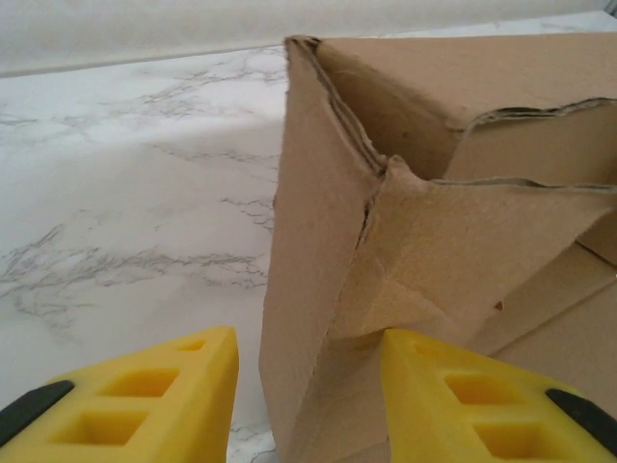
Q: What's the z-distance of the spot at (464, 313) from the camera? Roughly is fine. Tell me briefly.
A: Maybe 118 millimetres.
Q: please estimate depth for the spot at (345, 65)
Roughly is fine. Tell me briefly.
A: Around 84 millimetres.
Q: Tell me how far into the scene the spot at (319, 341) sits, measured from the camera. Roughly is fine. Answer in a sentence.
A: It's about 94 millimetres away.
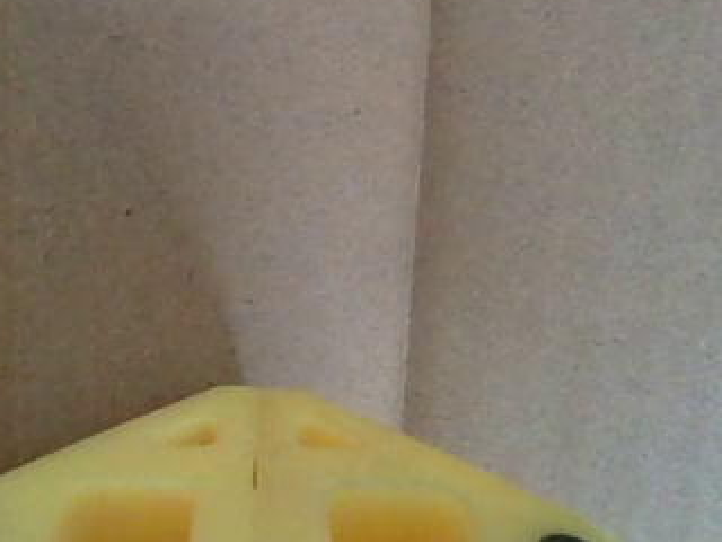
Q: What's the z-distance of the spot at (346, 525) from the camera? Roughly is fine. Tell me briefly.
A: Maybe 74 millimetres.
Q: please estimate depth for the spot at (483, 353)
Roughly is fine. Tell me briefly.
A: Around 111 millimetres.
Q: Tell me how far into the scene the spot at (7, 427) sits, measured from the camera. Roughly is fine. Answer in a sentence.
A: It's about 79 millimetres away.
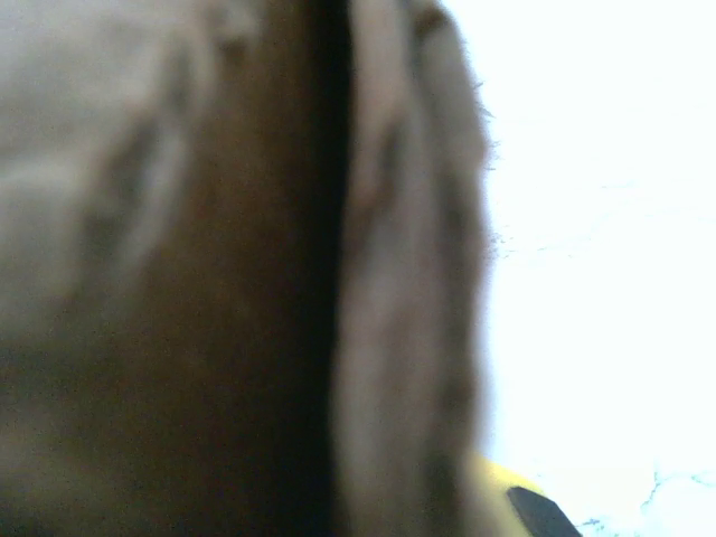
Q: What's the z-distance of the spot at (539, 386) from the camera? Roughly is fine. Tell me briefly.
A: Maybe 163 millimetres.
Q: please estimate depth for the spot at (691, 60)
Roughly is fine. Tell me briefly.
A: Around 229 millimetres.
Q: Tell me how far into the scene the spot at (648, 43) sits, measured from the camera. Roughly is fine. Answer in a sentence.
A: It's about 236 millimetres away.
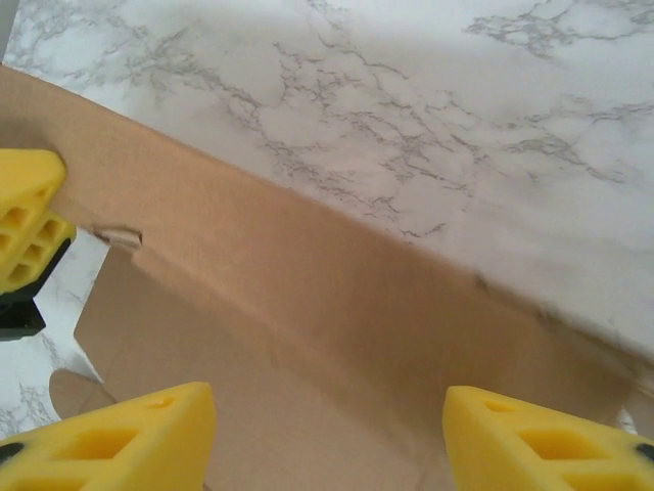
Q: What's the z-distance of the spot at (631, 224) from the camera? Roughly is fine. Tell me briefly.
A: Maybe 223 millimetres.
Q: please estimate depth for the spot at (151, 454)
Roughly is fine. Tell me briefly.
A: Around 67 millimetres.
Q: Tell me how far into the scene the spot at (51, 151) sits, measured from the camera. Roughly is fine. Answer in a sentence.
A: It's about 184 millimetres away.
